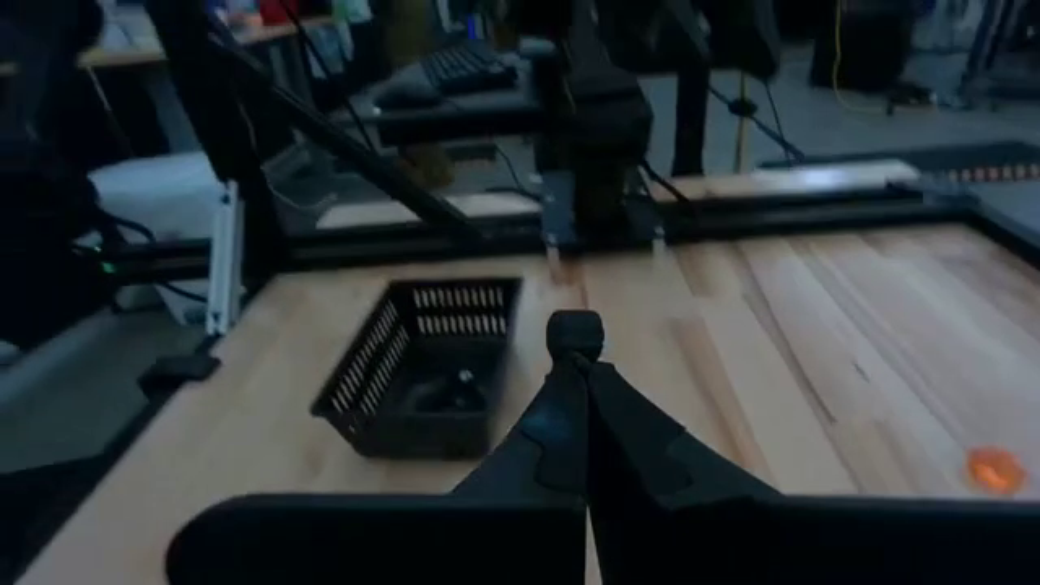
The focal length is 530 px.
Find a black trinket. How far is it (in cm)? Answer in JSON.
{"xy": [572, 335], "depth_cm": 12.0}
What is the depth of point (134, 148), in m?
1.934
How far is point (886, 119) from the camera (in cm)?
339.1
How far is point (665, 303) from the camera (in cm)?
46.8
